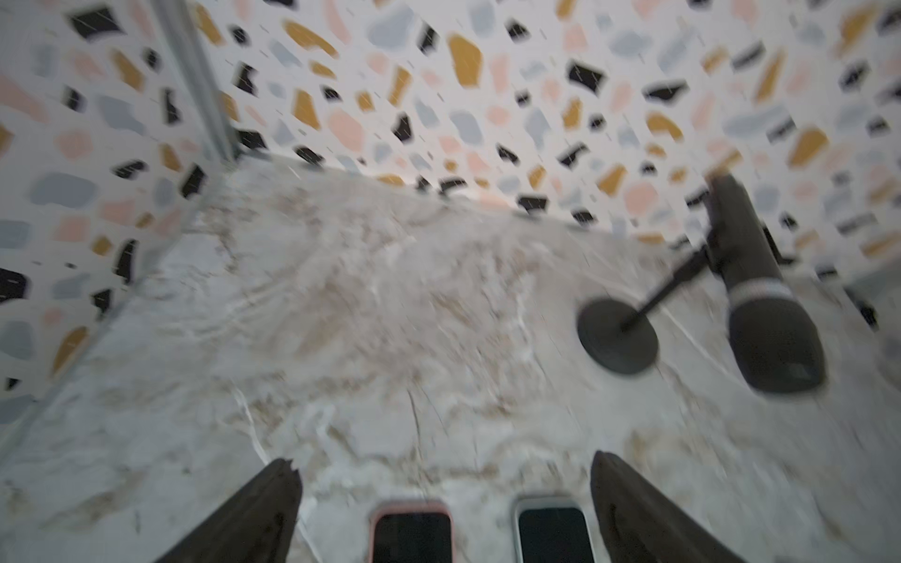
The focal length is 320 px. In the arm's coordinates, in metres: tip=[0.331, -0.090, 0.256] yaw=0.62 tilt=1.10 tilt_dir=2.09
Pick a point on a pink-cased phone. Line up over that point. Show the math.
Pink-cased phone: at (405, 507)
Spot straight below the gripper: (393, 513)
Gap right in the picture ~ 0.011 m
Gap up in the picture ~ 0.005 m
Picture right, in the arm's axes = (cos(yaw), sin(yaw)) = (cos(0.62), sin(0.62)) = (0.814, 0.581)
Picture up, in the arm's axes = (-sin(yaw), cos(yaw)) = (-0.581, 0.814)
Move = gap right * picture right + gap up * picture up = 0.011 * (0.814, 0.581) + 0.005 * (-0.581, 0.814) = (0.006, 0.010) m
Target = tip + move = (0.331, -0.090) + (0.006, 0.010) = (0.337, -0.080) m
Distance to move = sqrt(0.006**2 + 0.010**2) = 0.012 m
Lined up to begin with (within 0.02 m)? 0.012 < 0.02, so yes
